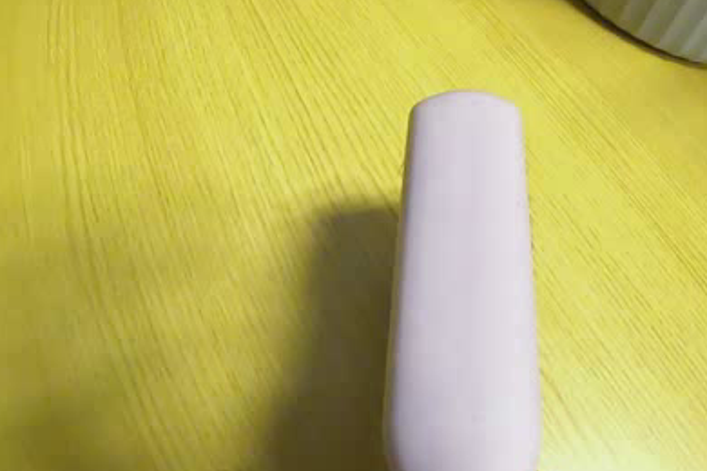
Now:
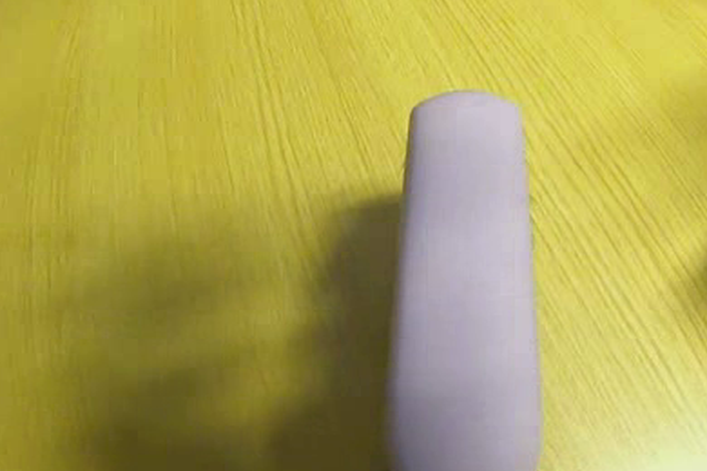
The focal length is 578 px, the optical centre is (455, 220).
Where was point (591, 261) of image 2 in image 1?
hidden
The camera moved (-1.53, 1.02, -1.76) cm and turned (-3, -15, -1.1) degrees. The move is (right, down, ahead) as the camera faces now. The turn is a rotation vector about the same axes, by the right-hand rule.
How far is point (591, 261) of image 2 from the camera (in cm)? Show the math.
In image 1: hidden, so can't triangulate
Depth by eye ~ 21.9 cm
